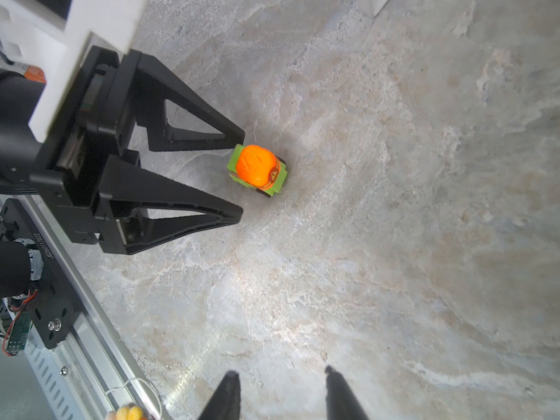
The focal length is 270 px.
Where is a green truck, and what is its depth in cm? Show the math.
Position in the image: (256, 170)
Edge pixels: (250, 187), (266, 149)
Apparent size = sqrt((266 - 250)**2 + (187 - 149)**2) = 41 px
True size ~ 2.8 cm
Depth = focal length * true size / apparent size = 270 * 2.8 / 41 = 18.4 cm
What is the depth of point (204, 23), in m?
0.261
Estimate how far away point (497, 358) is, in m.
0.163
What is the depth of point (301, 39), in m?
0.222
